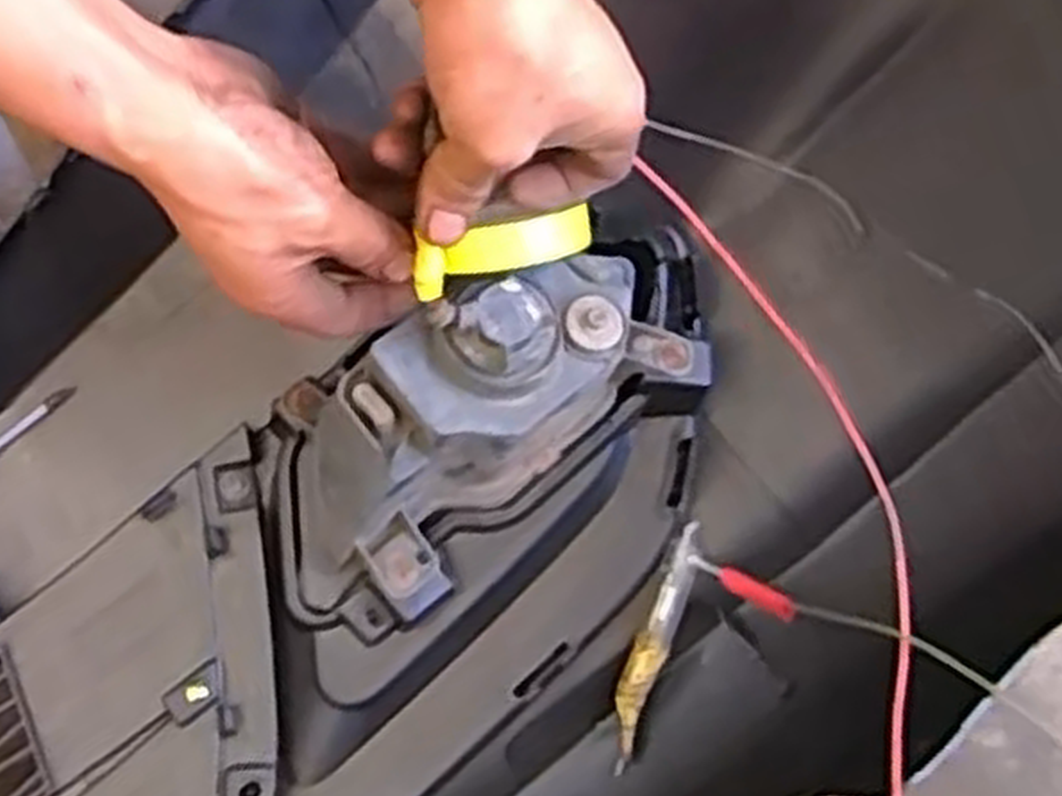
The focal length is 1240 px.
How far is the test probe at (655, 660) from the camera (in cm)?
56.9
